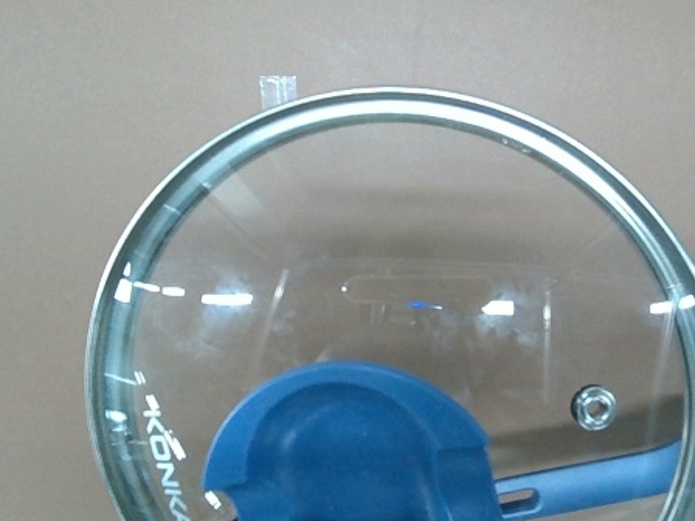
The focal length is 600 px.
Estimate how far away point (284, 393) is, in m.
0.123
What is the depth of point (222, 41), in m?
0.394
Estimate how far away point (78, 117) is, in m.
0.405
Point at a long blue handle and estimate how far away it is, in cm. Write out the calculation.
Location: (630, 476)
Edge pixels: (587, 463), (596, 505)
Apparent size = sqrt((596 - 587)**2 + (505 - 463)**2) = 43 px
Actual size ~ 2.7 cm
Distance from the camera = focal length * actual size / apparent size = 600 * 2.7 / 43 = 37.7 cm
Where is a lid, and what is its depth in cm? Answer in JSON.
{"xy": [425, 234], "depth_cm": 37.1}
